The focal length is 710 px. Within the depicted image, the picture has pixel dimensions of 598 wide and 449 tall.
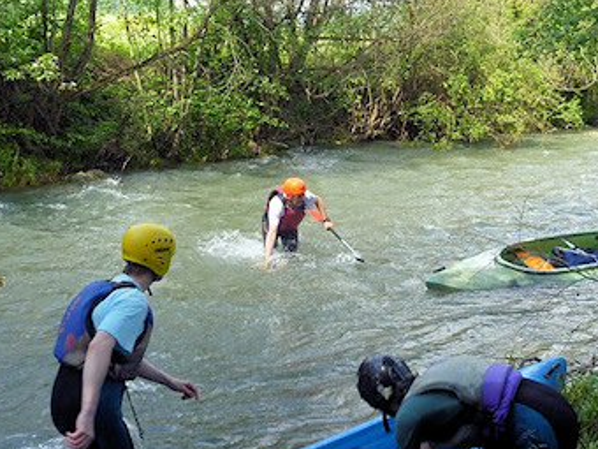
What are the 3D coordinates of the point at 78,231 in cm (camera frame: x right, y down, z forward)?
(-355, 11, 1195)

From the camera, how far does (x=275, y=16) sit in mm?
19199

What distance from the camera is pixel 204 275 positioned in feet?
31.0

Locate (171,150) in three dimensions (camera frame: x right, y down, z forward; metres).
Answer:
(-3.21, -1.88, 18.46)

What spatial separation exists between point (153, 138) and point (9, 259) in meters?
8.24

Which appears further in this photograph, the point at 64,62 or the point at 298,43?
the point at 298,43

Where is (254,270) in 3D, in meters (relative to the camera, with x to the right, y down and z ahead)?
(-0.58, 0.60, 9.60)

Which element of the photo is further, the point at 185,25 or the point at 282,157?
the point at 282,157

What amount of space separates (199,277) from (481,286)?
3.58 m

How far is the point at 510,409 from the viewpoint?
2941 mm

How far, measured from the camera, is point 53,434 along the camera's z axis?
5452mm

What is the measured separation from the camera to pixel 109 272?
9803 mm

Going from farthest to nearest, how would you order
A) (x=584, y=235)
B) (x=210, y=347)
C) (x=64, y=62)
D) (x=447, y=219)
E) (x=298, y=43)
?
(x=298, y=43), (x=64, y=62), (x=447, y=219), (x=584, y=235), (x=210, y=347)

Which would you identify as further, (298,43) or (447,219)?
(298,43)

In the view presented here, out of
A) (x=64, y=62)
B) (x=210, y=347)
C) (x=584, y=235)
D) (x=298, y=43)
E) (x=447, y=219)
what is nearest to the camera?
(x=210, y=347)

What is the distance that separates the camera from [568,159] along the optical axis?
19.4m

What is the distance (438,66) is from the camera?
74.7 ft

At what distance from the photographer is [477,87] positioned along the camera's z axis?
22.7 meters

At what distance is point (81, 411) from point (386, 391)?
1.30 meters

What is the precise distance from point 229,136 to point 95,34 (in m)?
4.20

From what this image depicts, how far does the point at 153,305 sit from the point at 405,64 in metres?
16.0

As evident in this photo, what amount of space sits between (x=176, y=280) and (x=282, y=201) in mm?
1667

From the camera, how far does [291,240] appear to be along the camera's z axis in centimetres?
988
